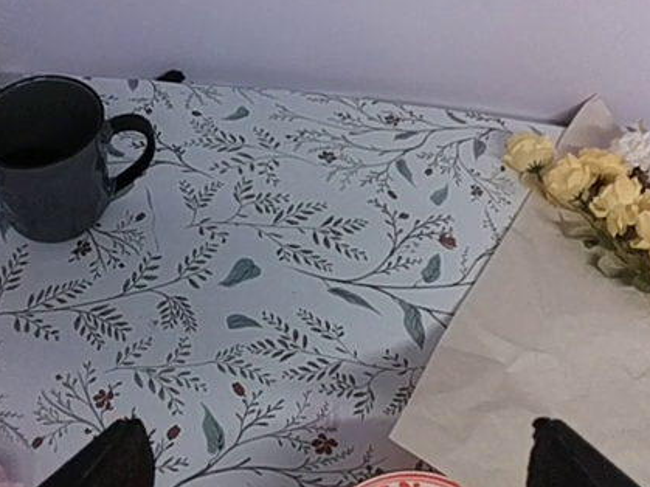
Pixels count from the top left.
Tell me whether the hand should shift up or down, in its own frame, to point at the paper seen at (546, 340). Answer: It's down.
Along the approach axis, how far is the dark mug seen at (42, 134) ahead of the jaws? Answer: 0.261 metres forward.
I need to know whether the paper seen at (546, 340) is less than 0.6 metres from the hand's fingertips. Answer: yes
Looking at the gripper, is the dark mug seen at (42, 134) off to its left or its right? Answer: The answer is left.
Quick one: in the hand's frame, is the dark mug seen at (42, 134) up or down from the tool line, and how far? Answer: It's 0.026 metres down.
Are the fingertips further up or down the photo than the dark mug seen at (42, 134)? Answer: In the photo, the fingertips appear further down.
